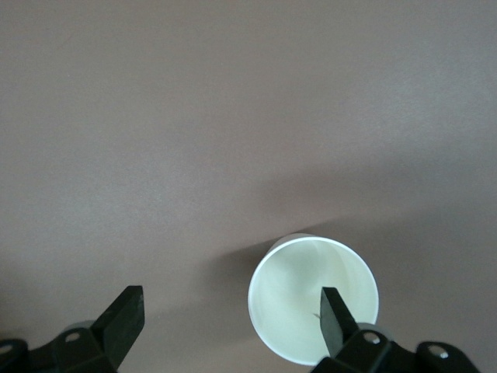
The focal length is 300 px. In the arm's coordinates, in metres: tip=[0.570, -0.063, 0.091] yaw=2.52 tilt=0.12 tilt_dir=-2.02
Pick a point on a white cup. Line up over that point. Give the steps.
White cup: at (303, 263)
Spot straight below the gripper: (241, 265)
Error right in the picture ≈ 0.053 m
Error up in the picture ≈ 0.002 m
Picture right, in the arm's axes = (cos(yaw), sin(yaw)) = (cos(2.52), sin(2.52)) = (-0.813, 0.582)
Picture up, in the arm's axes = (-sin(yaw), cos(yaw)) = (-0.582, -0.813)
Move = error right × picture right + error up × picture up = 0.053 × (-0.813, 0.582) + 0.002 × (-0.582, -0.813) = (-0.044, 0.029) m
Goal = tip + move = (0.570, -0.063) + (-0.044, 0.029) = (0.526, -0.034) m
Length of the move = √((-0.044)² + 0.029²) = 0.053 m
Lined up before the move (within 0.02 m)? 0.053 ≥ 0.02, so no
